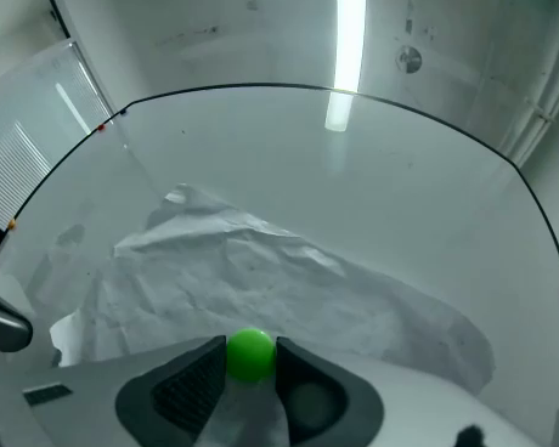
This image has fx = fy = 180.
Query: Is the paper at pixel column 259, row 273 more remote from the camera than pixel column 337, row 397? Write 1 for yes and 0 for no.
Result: 1
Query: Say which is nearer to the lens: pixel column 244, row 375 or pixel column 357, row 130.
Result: Pixel column 244, row 375 is nearer the lens.
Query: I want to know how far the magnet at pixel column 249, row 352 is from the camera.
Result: It's 92 mm away.
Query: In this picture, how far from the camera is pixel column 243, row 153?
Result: The camera is 215 mm from pixel column 243, row 153.
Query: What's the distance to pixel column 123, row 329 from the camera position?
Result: Maybe 87 mm.
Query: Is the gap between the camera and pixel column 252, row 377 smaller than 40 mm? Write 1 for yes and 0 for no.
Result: 0
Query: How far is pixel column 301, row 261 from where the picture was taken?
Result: Looks like 131 mm.
